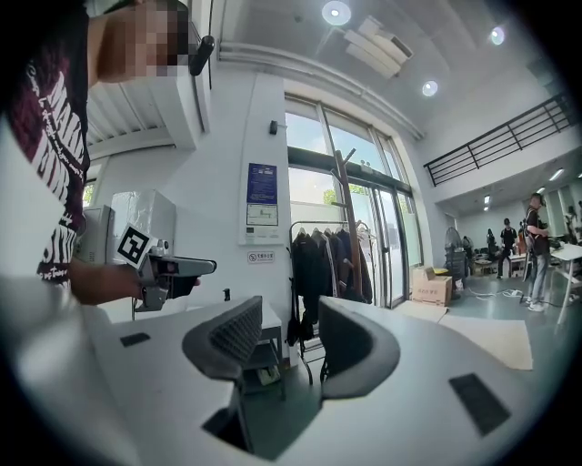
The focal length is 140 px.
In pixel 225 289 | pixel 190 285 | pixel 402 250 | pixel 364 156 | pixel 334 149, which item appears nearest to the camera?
pixel 190 285

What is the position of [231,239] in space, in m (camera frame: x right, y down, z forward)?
(-0.532, 0.075, 1.164)

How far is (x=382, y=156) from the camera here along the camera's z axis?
280.6 cm

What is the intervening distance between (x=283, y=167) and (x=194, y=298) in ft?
5.139

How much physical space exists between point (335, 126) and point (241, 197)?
280.4cm

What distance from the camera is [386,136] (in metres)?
3.246

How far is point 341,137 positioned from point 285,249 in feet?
8.945

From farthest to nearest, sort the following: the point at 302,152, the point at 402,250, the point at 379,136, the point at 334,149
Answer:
1. the point at 379,136
2. the point at 402,250
3. the point at 334,149
4. the point at 302,152

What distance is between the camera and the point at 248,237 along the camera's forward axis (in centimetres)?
120.0

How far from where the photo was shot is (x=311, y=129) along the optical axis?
221.0cm

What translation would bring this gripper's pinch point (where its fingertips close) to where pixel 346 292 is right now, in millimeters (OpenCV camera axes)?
(234, 200, 411)

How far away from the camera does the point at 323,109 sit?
236.3cm

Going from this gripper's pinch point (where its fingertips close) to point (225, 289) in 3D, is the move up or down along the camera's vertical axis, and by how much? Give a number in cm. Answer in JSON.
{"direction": "down", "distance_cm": 41.5}

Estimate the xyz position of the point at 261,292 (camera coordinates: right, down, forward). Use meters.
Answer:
(-0.268, 0.553, 1.165)

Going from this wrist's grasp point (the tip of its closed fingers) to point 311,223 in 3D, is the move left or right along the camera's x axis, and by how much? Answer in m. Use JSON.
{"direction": "right", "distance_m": 0.223}

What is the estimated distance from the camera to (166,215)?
2.874 feet

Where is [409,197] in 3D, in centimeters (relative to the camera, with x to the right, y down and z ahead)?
(315.3, -91.5, 292.5)

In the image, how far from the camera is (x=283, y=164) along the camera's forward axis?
1.438 m

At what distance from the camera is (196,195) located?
1124 mm

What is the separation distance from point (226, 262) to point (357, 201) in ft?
7.085

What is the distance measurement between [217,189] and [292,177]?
3.428 ft

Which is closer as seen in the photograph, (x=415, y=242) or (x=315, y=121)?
(x=315, y=121)

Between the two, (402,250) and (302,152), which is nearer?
(302,152)

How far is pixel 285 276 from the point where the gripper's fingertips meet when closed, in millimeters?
1193

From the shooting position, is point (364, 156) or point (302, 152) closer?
point (302, 152)

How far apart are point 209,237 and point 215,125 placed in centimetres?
135.8

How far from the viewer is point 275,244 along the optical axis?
4.154 feet
